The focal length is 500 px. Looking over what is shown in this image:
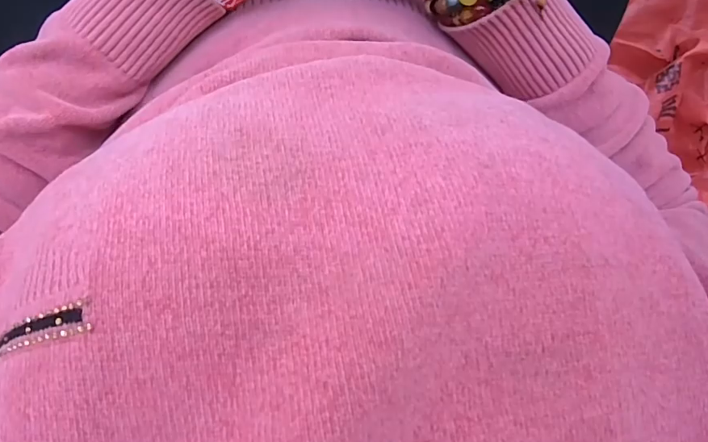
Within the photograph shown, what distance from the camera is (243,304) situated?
0.123m

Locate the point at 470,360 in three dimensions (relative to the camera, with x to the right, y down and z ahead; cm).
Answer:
(3.2, 3.7, 12.8)

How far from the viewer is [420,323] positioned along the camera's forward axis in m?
0.121

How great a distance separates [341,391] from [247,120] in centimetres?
8.8

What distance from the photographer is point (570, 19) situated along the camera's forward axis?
0.242 meters

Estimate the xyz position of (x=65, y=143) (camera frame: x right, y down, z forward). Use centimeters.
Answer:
(-14.9, -4.2, 22.4)

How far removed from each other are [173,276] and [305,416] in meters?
0.049

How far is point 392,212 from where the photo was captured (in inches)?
5.46

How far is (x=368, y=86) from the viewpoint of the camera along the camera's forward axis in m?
0.175

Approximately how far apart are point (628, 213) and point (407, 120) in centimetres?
8.4

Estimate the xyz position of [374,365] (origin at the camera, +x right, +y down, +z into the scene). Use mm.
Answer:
(5, 34, 114)

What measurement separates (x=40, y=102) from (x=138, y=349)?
0.168 m

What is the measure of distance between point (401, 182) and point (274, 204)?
0.037 metres

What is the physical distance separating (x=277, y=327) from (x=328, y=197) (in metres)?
0.040

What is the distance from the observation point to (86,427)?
100mm

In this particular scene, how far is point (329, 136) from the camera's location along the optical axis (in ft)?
0.501

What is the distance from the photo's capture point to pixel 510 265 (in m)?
0.136

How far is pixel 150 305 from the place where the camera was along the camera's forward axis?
116 millimetres
